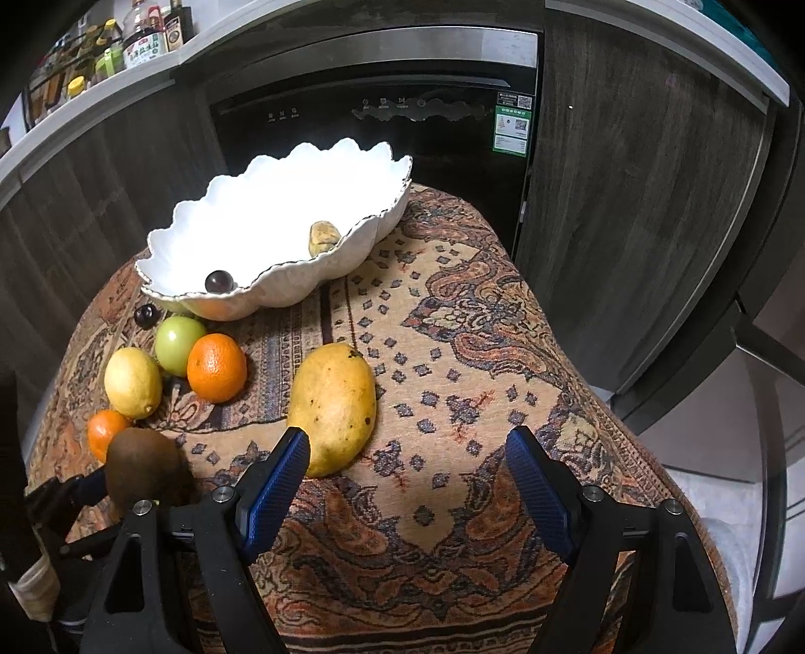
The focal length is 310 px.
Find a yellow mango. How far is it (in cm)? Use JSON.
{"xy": [334, 408], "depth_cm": 15.2}
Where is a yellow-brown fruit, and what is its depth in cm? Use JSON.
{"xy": [322, 236], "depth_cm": 22.8}
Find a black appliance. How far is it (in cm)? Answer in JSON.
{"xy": [402, 116], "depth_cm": 33.9}
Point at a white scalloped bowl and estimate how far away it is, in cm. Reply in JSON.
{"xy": [282, 266], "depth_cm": 16.7}
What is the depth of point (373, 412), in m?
0.16
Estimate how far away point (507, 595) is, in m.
0.11
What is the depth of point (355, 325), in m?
0.23
